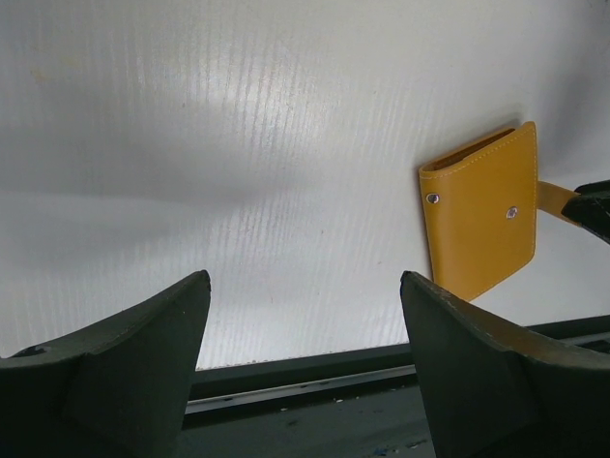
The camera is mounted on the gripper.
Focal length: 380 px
How far is the spot at 15,314 from me, looking through this camera? (in mm) A rough figure will do. Reply in plain English. The camera sees the spot at 15,314 at a depth of 162 millimetres.
Could you tell me how far apart the spot at 15,314 and the spot at 475,386 really are? (in mm) A rough figure will do. Reply in plain English. The distance of the spot at 15,314 from the spot at 475,386 is about 181 millimetres.
Estimate the distance between the camera and the spot at 475,386. (in mm) A rough figure will do. Reply in plain English. From the viewpoint of this photo, the spot at 475,386 is 83 millimetres away.
